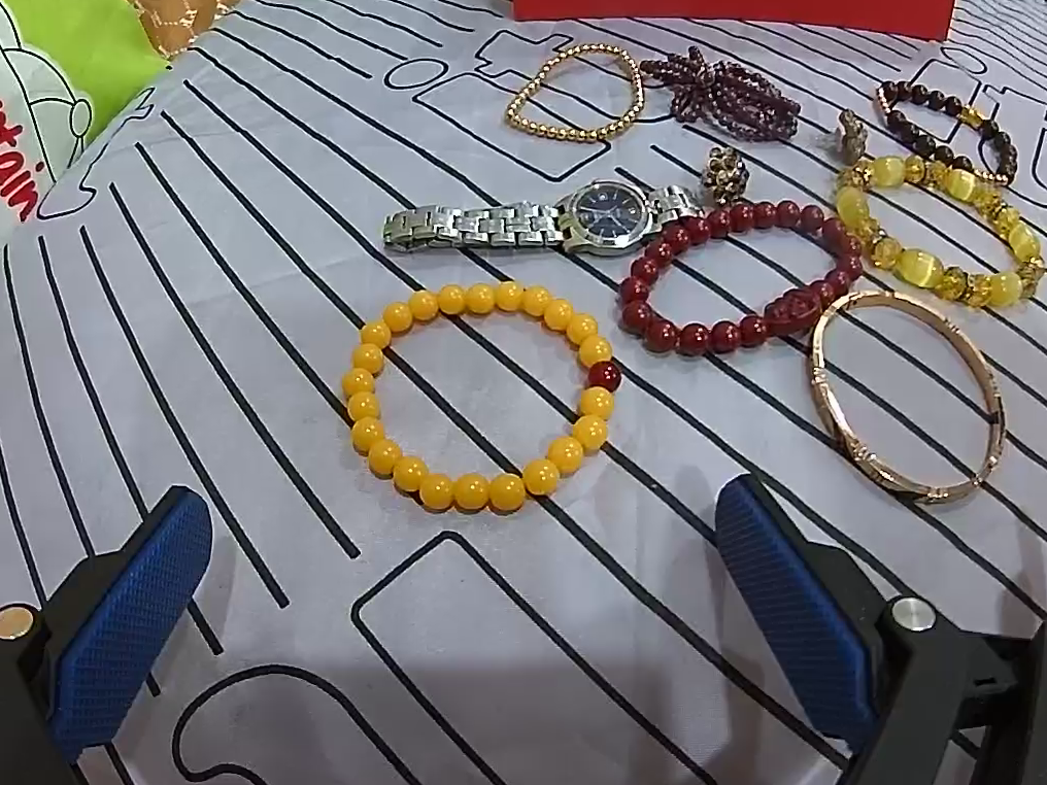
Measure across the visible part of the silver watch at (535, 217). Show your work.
True size ≈ 8.4 cm
Edge pixels: (387, 217), (679, 217)
Apparent size = 679 − 387 = 292 px
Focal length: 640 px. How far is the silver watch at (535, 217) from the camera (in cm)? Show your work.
Distance = focal length × true size / apparent size = 640 × 8.4 / 292 = 18.4 cm
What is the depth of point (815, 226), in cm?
16.5
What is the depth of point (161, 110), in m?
0.270
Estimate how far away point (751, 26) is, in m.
0.249
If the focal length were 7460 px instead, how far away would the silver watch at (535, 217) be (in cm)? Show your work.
Distance = focal length × true size / apparent size = 7460 × 8.4 / 292 = 214.6 cm
